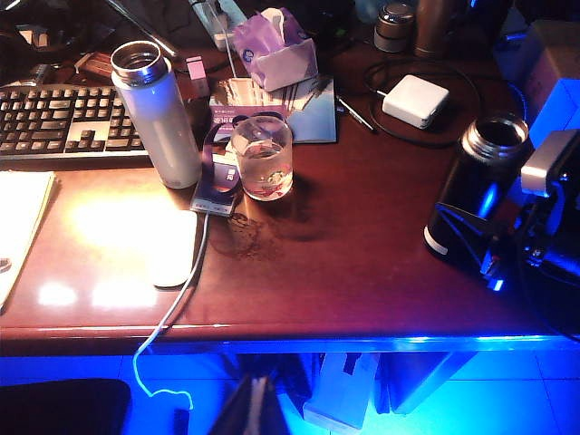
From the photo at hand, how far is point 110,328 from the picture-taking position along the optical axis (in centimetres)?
48.7

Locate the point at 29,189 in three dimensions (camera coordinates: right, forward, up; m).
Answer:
(-0.383, 0.589, 0.041)

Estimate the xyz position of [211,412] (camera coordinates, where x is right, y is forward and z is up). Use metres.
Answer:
(-0.255, 1.222, -0.574)

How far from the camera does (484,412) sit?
121.8cm

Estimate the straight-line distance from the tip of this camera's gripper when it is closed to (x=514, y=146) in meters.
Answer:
0.366

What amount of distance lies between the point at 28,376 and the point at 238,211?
1132 mm

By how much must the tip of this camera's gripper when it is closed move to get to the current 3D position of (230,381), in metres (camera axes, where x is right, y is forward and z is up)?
(-0.196, 1.170, -0.460)

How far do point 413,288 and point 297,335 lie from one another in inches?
6.00

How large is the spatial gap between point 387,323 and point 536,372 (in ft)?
3.534

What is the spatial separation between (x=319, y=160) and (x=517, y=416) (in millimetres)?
1080

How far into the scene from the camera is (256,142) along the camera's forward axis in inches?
20.79

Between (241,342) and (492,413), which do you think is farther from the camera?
(492,413)

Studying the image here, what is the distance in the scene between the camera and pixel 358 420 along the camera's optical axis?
106.6 centimetres

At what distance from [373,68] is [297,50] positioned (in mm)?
161

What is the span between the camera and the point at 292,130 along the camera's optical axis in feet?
2.127

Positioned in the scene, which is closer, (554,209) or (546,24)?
(554,209)

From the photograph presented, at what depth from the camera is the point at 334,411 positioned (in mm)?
1076

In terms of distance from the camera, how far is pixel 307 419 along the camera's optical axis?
116.0cm

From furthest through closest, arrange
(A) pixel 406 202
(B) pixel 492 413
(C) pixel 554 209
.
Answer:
(B) pixel 492 413, (A) pixel 406 202, (C) pixel 554 209

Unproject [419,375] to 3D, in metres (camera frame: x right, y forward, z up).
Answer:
(0.269, 0.917, -0.349)

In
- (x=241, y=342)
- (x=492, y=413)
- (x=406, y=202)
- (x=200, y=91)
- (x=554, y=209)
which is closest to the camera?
(x=554, y=209)

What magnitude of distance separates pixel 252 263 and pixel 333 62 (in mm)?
424

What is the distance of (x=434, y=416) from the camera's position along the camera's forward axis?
1.216 m

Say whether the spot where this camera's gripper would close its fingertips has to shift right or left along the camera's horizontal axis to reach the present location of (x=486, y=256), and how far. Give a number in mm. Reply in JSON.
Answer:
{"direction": "right", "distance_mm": 204}

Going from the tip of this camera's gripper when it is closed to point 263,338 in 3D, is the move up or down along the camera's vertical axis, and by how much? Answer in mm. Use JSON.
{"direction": "down", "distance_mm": 102}

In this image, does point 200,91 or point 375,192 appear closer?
point 375,192

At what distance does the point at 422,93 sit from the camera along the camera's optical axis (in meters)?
0.657
